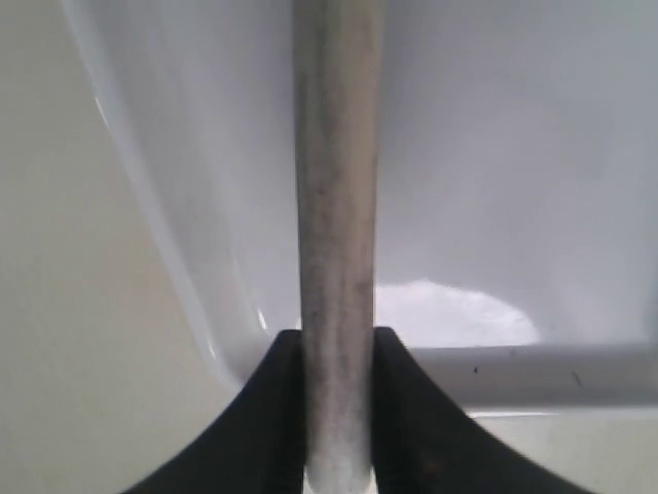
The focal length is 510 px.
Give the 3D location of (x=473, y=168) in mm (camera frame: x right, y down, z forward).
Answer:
(36, -15, 126)

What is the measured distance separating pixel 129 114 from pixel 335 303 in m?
0.079

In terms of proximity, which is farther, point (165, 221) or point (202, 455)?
point (165, 221)

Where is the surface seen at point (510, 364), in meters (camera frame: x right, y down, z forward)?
(0.056, 0.042, 0.155)

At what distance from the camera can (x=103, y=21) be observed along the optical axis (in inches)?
4.70

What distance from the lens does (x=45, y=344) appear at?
0.181 metres

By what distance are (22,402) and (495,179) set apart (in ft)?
0.643

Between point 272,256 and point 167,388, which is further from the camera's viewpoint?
point 167,388

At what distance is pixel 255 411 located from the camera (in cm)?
8.2

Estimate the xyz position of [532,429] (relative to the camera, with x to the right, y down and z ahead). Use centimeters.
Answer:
(6.9, 6.8, 17.1)

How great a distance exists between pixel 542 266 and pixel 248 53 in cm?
9.4

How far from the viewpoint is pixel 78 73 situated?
12.7 centimetres

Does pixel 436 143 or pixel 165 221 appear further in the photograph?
pixel 165 221

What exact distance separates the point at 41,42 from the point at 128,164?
0.035 metres

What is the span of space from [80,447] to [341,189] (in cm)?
19.2

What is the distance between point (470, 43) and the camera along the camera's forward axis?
112mm

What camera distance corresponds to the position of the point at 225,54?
120mm

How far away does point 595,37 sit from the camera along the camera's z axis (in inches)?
4.25

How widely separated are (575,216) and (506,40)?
4.8cm

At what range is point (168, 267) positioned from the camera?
0.507 feet

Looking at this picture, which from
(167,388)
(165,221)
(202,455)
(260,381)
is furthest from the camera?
(167,388)

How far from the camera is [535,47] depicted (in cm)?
11.1

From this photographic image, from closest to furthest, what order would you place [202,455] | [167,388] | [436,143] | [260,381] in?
[202,455], [260,381], [436,143], [167,388]
